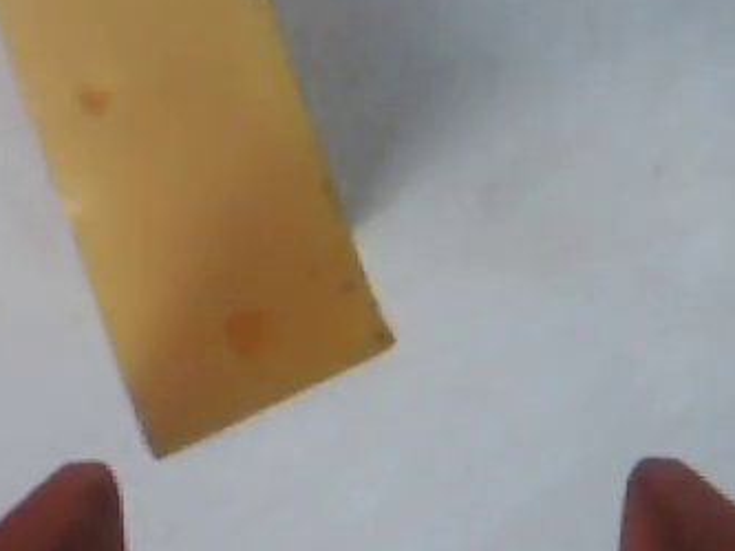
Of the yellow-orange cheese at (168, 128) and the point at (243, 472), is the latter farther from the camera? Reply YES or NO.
YES.
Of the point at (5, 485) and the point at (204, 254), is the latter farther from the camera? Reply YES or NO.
NO.
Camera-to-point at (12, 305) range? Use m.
0.166 metres.
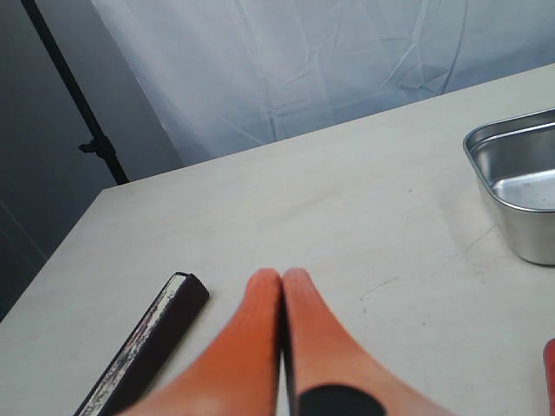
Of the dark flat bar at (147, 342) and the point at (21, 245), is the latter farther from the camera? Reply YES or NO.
YES.
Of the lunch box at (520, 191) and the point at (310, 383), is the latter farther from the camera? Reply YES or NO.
NO.
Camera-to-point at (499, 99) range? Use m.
0.585 metres.
